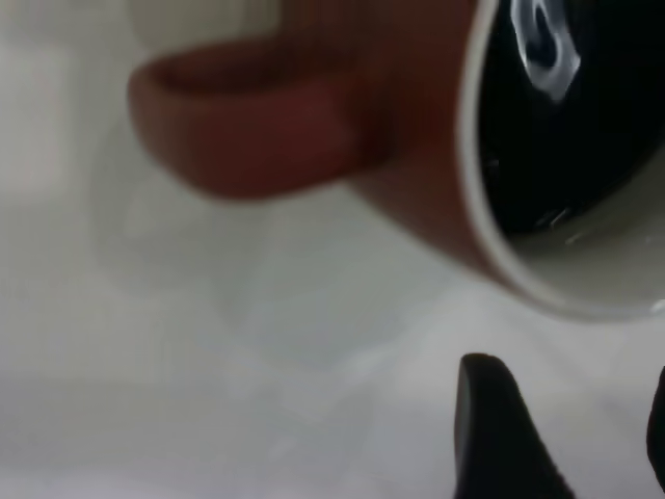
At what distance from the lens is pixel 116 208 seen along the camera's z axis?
179mm

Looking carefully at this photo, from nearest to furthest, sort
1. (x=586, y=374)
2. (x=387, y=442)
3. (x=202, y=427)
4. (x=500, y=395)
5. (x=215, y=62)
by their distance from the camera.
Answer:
(x=500, y=395) < (x=215, y=62) < (x=202, y=427) < (x=387, y=442) < (x=586, y=374)

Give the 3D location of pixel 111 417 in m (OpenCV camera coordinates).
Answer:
(-0.072, 0.051, 0.204)

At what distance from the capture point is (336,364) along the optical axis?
0.736 feet

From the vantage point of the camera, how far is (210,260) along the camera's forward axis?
19.4cm

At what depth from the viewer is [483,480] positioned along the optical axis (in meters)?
0.08

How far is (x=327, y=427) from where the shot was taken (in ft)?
0.77

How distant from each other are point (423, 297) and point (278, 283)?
5.4 centimetres

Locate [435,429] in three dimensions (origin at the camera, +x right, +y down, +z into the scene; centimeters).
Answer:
(3.8, 6.8, 25.2)

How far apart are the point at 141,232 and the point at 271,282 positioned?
4.3 centimetres

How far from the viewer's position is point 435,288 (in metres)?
0.23

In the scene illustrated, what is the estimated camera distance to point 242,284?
7.89 inches

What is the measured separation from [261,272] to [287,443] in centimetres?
6.9

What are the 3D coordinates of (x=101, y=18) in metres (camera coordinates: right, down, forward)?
(-0.059, -0.060, 0.160)

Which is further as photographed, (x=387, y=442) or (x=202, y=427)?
(x=387, y=442)

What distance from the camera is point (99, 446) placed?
0.677 feet

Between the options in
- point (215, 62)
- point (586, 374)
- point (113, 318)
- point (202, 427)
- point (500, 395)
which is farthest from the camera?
point (586, 374)

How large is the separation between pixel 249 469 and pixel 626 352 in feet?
0.53

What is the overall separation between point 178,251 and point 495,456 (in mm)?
128

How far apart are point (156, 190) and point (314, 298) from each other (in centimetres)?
6.2

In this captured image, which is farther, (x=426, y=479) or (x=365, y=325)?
(x=426, y=479)

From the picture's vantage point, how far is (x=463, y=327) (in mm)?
237
